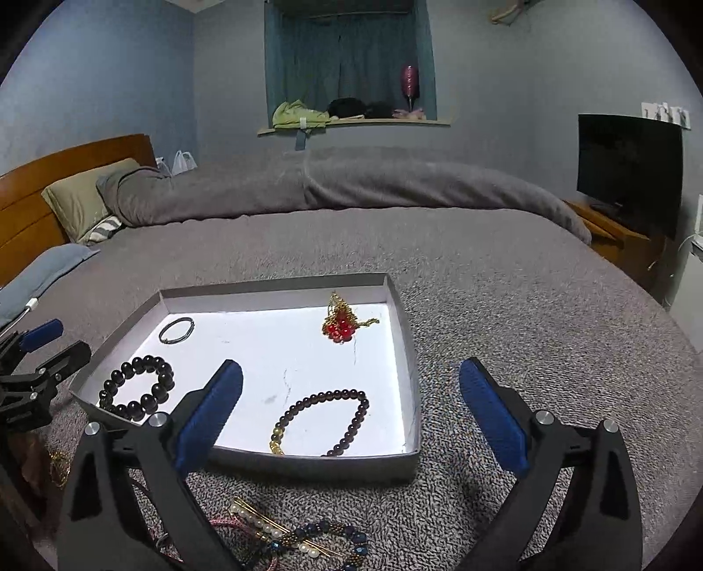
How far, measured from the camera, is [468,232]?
0.47m

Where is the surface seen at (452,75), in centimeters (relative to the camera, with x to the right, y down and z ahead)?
(86.1, -175.5, 159.7)

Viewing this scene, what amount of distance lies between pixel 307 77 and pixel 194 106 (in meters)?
1.16

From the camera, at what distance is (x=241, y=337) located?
0.830 ft

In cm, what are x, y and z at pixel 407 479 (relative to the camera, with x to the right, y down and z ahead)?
(3.3, 10.8, 12.2)

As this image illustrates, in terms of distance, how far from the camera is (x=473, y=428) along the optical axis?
0.14 meters

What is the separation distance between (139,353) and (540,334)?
1.383 feet

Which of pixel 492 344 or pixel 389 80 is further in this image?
pixel 389 80

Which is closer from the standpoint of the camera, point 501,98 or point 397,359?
point 397,359

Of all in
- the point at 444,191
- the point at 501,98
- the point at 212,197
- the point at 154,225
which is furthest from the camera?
the point at 501,98

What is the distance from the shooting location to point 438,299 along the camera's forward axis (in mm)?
282

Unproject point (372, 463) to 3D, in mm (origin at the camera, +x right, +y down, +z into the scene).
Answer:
(12, 83, 109)

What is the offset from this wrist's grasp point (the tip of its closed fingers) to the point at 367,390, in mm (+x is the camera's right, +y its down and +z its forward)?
(13, 38, 57)

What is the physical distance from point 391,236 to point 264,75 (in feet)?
7.48

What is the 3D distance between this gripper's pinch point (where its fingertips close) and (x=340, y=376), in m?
0.08

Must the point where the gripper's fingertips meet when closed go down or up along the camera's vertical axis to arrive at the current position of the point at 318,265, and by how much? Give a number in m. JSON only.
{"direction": "up", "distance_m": 0.069}

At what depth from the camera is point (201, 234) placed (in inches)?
24.51

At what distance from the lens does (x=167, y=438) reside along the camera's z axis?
0.182ft

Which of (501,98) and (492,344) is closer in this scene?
(492,344)

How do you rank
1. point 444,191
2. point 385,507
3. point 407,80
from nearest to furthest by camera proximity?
1. point 385,507
2. point 444,191
3. point 407,80

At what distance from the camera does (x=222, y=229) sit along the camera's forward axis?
64.2 centimetres

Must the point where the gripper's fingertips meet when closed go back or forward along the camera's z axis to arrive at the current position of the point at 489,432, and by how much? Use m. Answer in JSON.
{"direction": "back", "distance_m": 0.053}

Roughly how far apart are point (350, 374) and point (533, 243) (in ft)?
1.38

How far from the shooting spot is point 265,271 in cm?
38.9

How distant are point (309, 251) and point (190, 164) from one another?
6.901ft

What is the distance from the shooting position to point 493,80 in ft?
5.05

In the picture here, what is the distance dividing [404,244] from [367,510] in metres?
0.39
